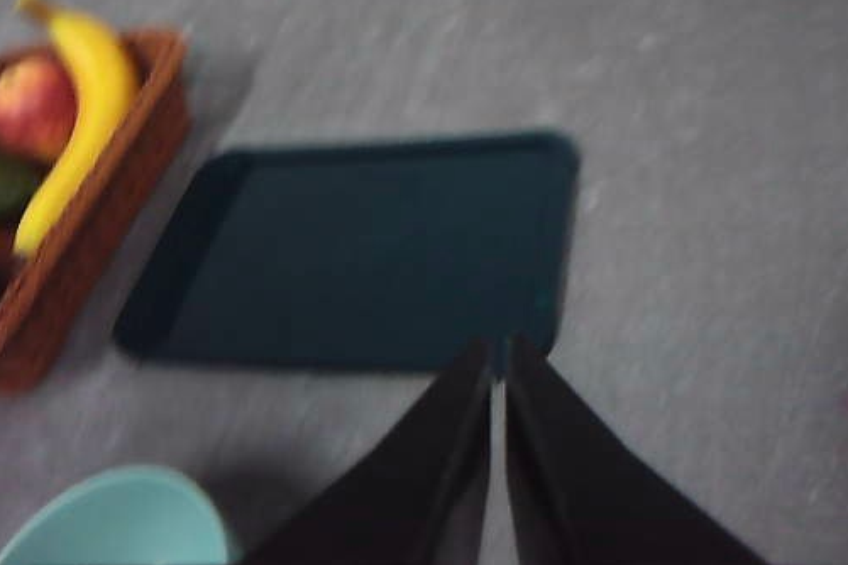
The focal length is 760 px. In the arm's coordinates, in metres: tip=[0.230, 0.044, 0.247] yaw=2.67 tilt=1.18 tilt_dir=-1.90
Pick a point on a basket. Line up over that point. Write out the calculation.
Basket: at (16, 345)
Spot straight below the gripper: below the picture
Offset right in the picture ≈ -0.330 m
Offset up in the picture ≈ 0.167 m
Picture right, in the arm's axes = (cos(yaw), sin(yaw)) = (cos(2.67), sin(2.67)) = (-0.891, 0.454)
Picture up, in the arm's axes = (-sin(yaw), cos(yaw)) = (-0.454, -0.891)
Move = offset right * picture right + offset up * picture up = -0.330 * (-0.891, 0.454) + 0.167 * (-0.454, -0.891) = (0.218, -0.299) m
Target = tip + move = (0.230, 0.044) + (0.218, -0.299) = (0.448, -0.255) m
Length of the move = sqrt(0.218^2 + (-0.299)^2) = 0.370 m
Already lined up (within 0.02 m)? 0.370 >= 0.02, so no
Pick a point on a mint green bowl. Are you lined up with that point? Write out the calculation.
Mint green bowl: at (132, 518)
Spot straight below the gripper: below the picture
Offset right in the picture ≈ -0.233 m
Offset up in the picture ≈ 0.071 m
Picture right, in the arm's axes = (cos(yaw), sin(yaw)) = (cos(2.67), sin(2.67)) = (-0.891, 0.454)
Picture up, in the arm's axes = (-sin(yaw), cos(yaw)) = (-0.454, -0.891)
Move = offset right * picture right + offset up * picture up = -0.233 * (-0.891, 0.454) + 0.071 * (-0.454, -0.891) = (0.175, -0.169) m
Target = tip + move = (0.230, 0.044) + (0.175, -0.169) = (0.405, -0.125) m
Length of the move = sqrt(0.175^2 + (-0.169)^2) = 0.243 m
Lined up (within 0.02 m)? 0.243 >= 0.02, so no
